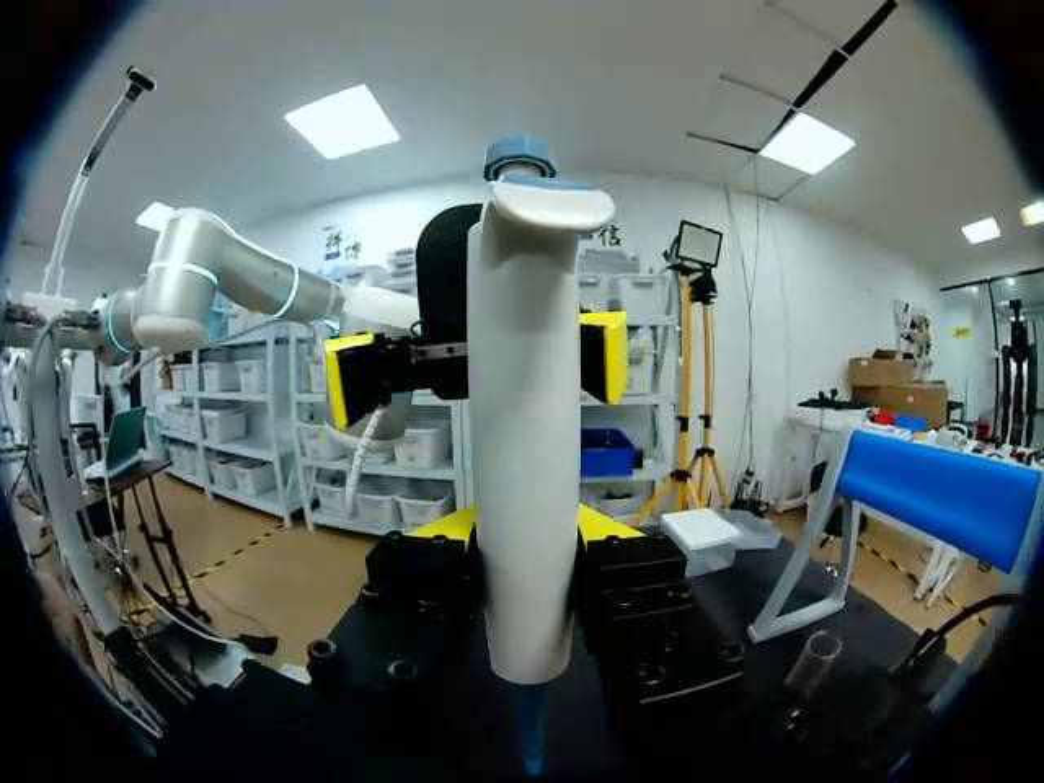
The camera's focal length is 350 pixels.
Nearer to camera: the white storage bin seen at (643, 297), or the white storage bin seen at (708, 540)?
white storage bin seen at (708, 540)
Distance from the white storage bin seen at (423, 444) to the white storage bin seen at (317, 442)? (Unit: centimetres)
75.2
